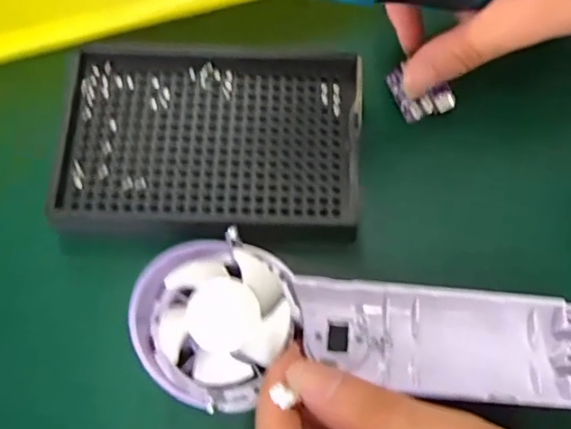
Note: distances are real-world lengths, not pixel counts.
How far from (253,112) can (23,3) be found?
0.16 metres

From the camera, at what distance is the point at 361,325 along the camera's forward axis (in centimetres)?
23.5

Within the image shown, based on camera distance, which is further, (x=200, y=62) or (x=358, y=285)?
(x=200, y=62)

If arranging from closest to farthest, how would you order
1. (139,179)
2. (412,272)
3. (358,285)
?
(358,285)
(139,179)
(412,272)

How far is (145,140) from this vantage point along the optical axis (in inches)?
10.83

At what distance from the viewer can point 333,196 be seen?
26.5 centimetres

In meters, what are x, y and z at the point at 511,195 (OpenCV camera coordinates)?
(0.132, -0.011, 0.330)

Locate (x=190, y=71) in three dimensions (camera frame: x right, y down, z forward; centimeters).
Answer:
(-4.6, -7.0, 28.7)

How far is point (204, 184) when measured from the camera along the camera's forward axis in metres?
0.27

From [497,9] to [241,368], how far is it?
0.18m

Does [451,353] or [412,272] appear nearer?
[451,353]

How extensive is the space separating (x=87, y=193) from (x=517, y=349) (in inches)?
7.88

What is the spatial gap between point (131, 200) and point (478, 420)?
0.17m

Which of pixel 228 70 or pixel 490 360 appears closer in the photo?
pixel 490 360

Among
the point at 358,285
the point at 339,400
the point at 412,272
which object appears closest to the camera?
the point at 339,400

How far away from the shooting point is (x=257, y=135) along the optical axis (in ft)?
0.91

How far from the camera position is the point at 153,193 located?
26.6cm

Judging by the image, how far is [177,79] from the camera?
0.29 m

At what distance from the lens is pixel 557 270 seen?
1.042ft

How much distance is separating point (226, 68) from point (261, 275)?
11.8cm

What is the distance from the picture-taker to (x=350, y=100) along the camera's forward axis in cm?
27.9

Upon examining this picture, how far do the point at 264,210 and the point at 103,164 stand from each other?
77 mm

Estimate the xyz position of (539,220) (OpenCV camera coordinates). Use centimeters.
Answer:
(14.7, 0.4, 32.6)
